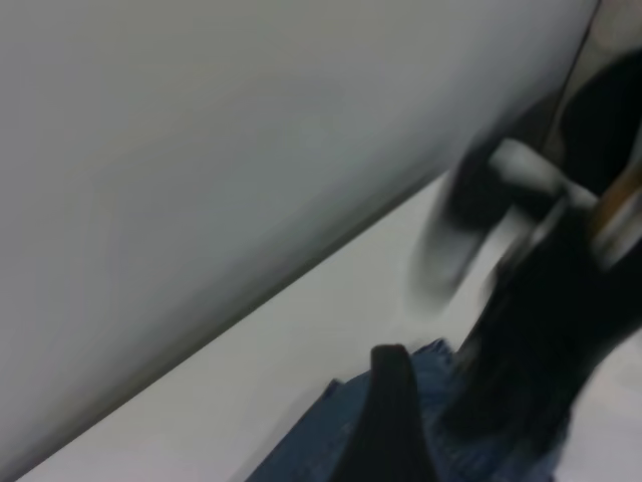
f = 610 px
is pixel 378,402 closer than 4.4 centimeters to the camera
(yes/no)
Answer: No.
